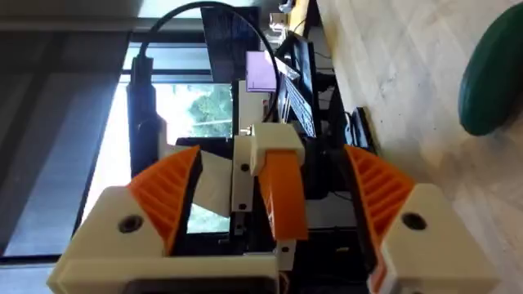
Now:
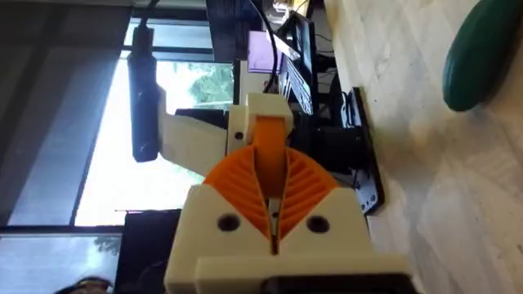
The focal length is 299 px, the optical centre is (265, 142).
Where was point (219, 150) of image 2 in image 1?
[222, 182]
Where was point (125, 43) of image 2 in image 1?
[124, 67]
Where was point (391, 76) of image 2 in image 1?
[398, 96]
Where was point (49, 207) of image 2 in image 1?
[48, 234]
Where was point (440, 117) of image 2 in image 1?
[456, 140]
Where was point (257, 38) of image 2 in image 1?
[255, 58]
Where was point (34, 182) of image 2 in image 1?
[33, 209]
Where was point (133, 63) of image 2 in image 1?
[132, 93]
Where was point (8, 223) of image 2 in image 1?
[4, 253]
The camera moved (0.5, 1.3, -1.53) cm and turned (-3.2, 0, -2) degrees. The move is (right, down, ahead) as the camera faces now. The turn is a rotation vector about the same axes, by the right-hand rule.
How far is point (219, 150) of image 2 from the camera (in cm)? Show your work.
In image 1: (222, 182)
Lens distortion: small
Corrected for the turn = (222, 182) rotated by (3.2, 0, 2) degrees = (221, 164)
Disparity in y = 164 - 150 = 14 px
Pixels from centre = 164 - 142 = 22 px
Depth = (focal length * move down - pixels from centre * move ahead) / disparity = (299 * 1.3 - 22 * (-1.53)) / 14 = (388.7 - (-33.66)) / 14 = 422.36 / 14 = 30.2 cm
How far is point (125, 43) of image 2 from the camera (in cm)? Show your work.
In image 1: (124, 67)
Lens distortion: small
Corrected for the turn = (124, 67) rotated by (3.2, 0, 2) degrees = (125, 44)
Disparity in y = 44 - 43 = 1 px, too small to triangulate
Estimated depth ~ 276.0 cm
